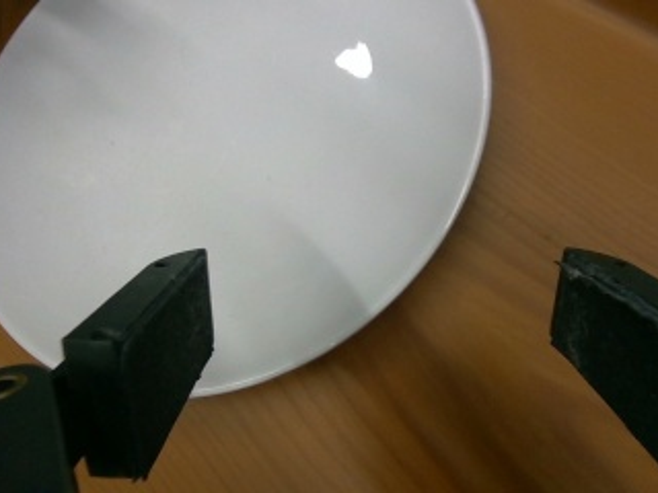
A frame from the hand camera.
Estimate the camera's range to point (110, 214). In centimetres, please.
17.6 centimetres
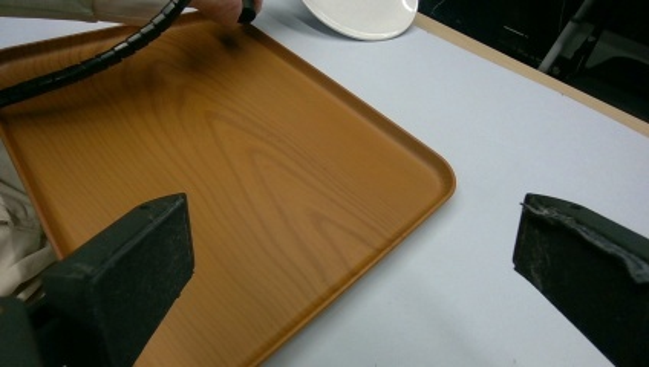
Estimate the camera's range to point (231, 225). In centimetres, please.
22.9 centimetres
